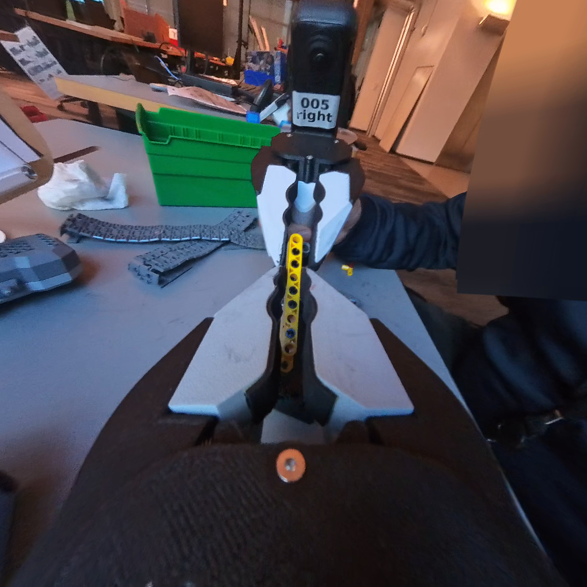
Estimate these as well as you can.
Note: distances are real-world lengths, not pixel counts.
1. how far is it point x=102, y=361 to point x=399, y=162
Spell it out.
five thousand eight hundred sixty-four millimetres
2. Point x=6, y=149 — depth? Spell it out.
two hundred thirty millimetres
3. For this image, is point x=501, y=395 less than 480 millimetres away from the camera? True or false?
true
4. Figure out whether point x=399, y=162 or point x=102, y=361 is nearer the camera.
point x=102, y=361
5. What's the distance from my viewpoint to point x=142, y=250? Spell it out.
two hundred ninety-nine millimetres
